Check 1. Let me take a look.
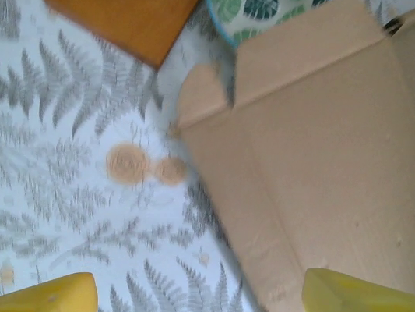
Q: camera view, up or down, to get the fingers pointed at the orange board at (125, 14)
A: up
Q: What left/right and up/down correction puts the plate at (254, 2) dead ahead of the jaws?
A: right 60 mm, up 96 mm
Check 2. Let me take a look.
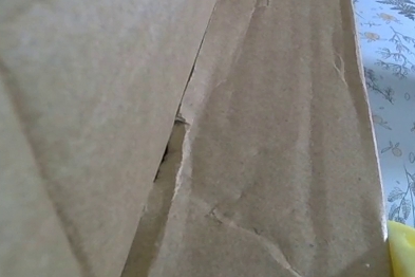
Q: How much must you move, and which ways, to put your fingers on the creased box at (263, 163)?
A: right 2 mm, up 24 mm, back 0 mm
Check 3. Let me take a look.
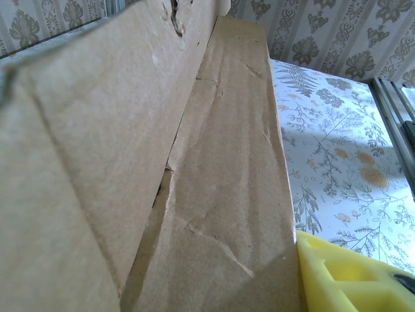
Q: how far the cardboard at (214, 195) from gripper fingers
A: 25 mm
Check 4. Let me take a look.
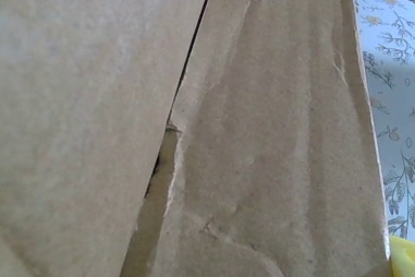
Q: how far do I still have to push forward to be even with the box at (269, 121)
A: 12 mm
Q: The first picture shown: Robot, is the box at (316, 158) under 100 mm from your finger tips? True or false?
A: false
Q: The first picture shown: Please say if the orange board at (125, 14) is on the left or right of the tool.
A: left
